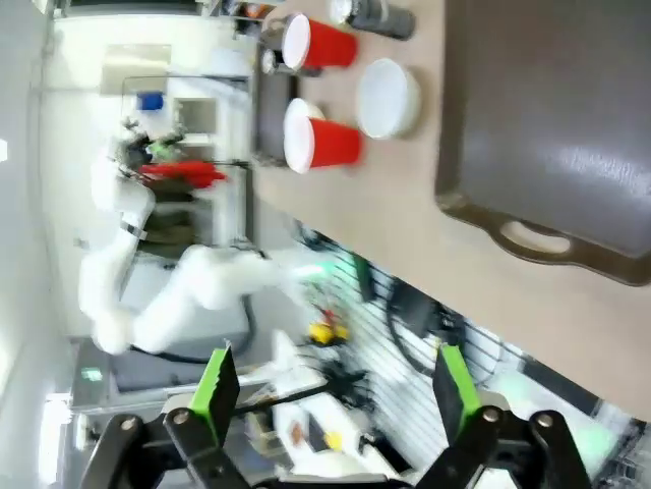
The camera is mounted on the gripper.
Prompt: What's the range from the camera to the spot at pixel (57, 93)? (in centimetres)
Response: Roughly 280.7 centimetres.

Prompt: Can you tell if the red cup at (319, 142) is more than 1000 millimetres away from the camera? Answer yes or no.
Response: no

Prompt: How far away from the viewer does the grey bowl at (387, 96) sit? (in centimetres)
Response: Somewhere near 50.3 centimetres.

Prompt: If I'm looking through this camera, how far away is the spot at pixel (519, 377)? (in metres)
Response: The camera is 0.515 metres from the spot at pixel (519, 377).

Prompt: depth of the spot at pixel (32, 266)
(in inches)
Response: About 106.9 inches.

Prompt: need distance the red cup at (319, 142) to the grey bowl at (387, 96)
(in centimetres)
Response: It's about 12.6 centimetres.

